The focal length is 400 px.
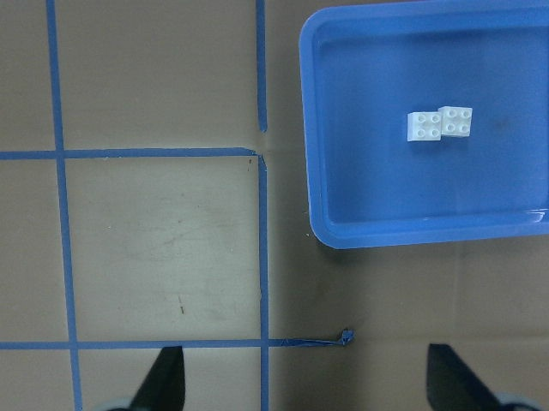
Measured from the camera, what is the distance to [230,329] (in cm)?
50.1

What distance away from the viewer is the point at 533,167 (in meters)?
0.479

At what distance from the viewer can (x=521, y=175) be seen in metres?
0.480

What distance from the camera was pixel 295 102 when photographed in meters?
0.470

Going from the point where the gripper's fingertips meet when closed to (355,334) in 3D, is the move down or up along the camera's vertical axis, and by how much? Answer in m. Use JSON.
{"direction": "down", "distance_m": 0.106}

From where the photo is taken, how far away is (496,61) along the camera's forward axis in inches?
18.30

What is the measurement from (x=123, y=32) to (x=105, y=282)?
0.989 ft

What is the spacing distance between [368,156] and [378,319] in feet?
0.676

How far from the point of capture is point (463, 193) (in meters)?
0.482

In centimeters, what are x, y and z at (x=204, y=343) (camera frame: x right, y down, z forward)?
(-9.3, 17.6, 50.3)

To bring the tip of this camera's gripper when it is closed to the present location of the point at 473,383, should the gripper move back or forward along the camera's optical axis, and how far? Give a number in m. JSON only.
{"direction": "back", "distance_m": 0.044}

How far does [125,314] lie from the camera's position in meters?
0.498

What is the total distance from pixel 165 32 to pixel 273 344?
40.1 cm

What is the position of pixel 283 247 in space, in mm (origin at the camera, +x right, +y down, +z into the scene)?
(6, 52, 489)

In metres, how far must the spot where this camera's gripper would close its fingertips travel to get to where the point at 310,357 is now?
0.372

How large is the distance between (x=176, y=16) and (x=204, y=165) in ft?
0.573

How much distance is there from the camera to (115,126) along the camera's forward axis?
47.2 cm

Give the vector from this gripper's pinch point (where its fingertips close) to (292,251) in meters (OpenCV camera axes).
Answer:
(0.005, -0.001, 0.330)

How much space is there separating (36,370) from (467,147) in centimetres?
60.7

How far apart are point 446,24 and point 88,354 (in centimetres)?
59.0

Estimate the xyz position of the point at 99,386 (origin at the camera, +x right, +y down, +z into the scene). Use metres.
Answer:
(-0.230, 0.234, 0.508)

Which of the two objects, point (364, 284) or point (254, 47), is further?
point (364, 284)

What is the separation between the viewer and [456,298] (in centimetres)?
49.8
